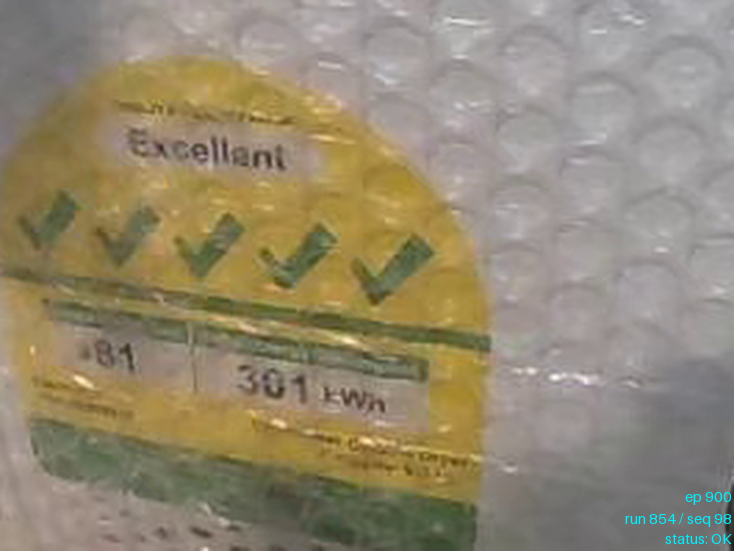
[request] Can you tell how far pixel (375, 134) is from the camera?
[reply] 148 millimeters.
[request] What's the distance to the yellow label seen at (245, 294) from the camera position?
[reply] 172 millimeters.
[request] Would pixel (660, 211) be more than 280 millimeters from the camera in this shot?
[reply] No.
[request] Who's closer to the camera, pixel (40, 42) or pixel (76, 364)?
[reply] Pixel (40, 42).
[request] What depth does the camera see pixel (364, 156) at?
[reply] 151 millimeters.
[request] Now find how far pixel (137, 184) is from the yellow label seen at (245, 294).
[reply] 23 millimeters.
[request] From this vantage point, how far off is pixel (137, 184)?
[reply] 166 millimeters.
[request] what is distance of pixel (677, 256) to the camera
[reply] 144 millimeters.
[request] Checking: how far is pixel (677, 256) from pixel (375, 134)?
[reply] 41 millimeters.
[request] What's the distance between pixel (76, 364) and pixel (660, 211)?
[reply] 101 millimeters.
